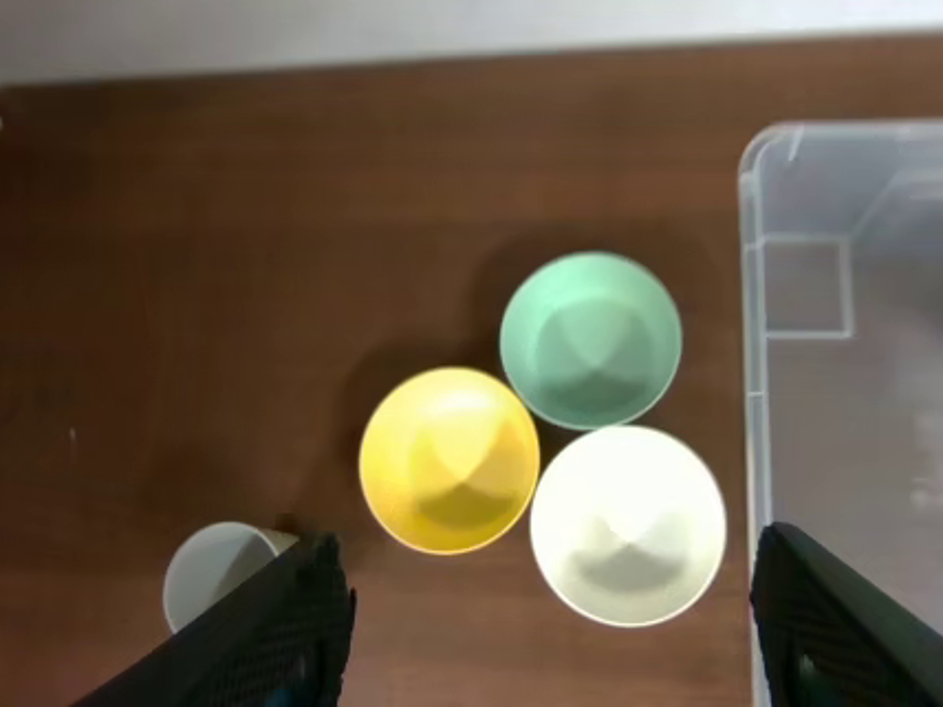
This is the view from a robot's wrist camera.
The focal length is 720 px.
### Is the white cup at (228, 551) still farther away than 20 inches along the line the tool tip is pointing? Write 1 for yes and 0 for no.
0

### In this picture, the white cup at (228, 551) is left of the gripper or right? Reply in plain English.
To reach the white cup at (228, 551), the hand has to go left.

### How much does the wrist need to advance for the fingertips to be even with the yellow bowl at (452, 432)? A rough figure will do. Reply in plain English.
Along where the gripper points, the separation between its tips and the yellow bowl is 14 inches.

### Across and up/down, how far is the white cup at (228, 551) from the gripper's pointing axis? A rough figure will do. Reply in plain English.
To line the gripper up with the white cup at (228, 551) in its own frame, it should move 8 inches to the left and 11 inches down.

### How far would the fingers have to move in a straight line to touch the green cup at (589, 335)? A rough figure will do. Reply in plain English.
Measured from the fingertips, the green cup at (589, 335) is 17 inches away.

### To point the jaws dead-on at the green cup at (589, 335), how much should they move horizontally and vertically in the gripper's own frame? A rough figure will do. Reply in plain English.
The sideways and vertical offset from the gripper's axis to the green cup at (589, 335) is 1 inch to the right and 7 inches down.

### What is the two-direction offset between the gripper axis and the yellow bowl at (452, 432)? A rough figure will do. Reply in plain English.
The sideways and vertical offset from the gripper's axis to the yellow bowl at (452, 432) is 3 inches to the left and 9 inches down.

